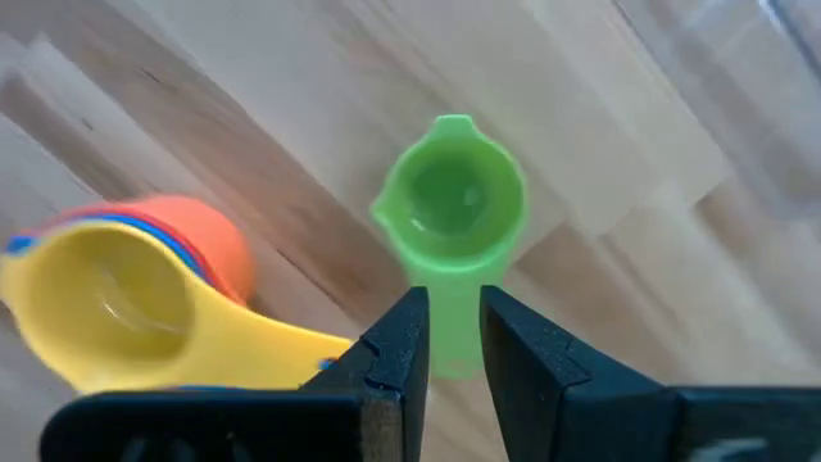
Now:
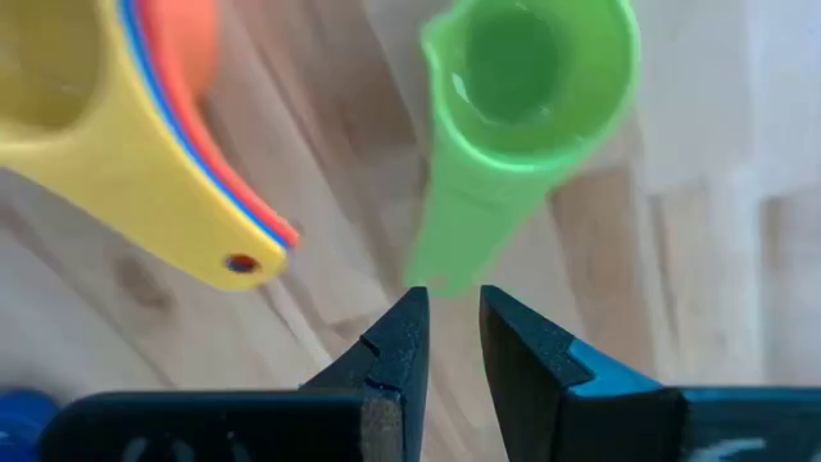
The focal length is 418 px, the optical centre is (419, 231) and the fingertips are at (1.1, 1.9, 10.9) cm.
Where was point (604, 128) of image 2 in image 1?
[522, 216]
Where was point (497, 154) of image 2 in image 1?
[459, 261]
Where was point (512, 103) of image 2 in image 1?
[460, 219]
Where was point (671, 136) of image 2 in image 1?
[590, 191]
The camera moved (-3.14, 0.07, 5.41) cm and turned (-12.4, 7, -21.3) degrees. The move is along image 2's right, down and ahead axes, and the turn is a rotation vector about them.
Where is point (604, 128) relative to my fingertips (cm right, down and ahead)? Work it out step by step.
Match in image 1: (522, 216)
Lens distortion: small
Without the rotation = (522, 216) rotated by (12.4, -7, 21.3) degrees = (487, 156)
Shift in x = 487 − 604 = -117 px
Pixels from centre = 487 − 419 = 68 px
Depth = (focal length × move right − pixels from centre × move ahead) ÷ shift = (418 × (-3.14) − 68 × 5.41) ÷ (-117) = (-1312.52 − 367.88) ÷ (-117) = -1680.4 ÷ (-117) = 14.4 cm
Right of the camera = (x − centre x) × depth ÷ focal length = (604 − 419) × 14.4 ÷ 418 = 6.4 cm
Down from the camera = (y − centre y) × depth ÷ focal length = (128 − 231) × 14.4 ÷ 418 = -3.5 cm
From the fingertips = (right, down, depth) − fingertips = (6.4, -3.5, 14.4) − (1.1, 1.9, 10.9) = (5.3, -5.4, 3.5) cm
Would closing now pinch that exact spot? no
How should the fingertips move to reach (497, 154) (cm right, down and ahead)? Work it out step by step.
Match in image 1: (459, 261)
Lens distortion: small
Without the rotation = (459, 261) rotated by (12.4, -7, 21.3) degrees = (412, 175)
Shift in x = 412 − 497 = -85 px
Pixels from centre = 412 − 419 = -7 px
Depth = (focal length × move right − pixels from centre × move ahead) ÷ shift = (418 × (-3.14) − (-7) × 5.41) ÷ (-85) = (-1312.52 − (-37.87)) ÷ (-85) = -1274.65 ÷ (-85) = 15.0 cm
Right of the camera = (x − centre x) × depth ÷ focal length = (497 − 419) × 15.0 ÷ 418 = 2.8 cm
Down from the camera = (y − centre y) × depth ÷ focal length = (154 − 231) × 15.0 ÷ 418 = -2.8 cm
From the fingertips = (right, down, depth) − fingertips = (2.8, -2.8, 15.0) − (1.1, 1.9, 10.9) = (1.7, -4.7, 4.1) cm
Would closing now pinch that exact spot? no
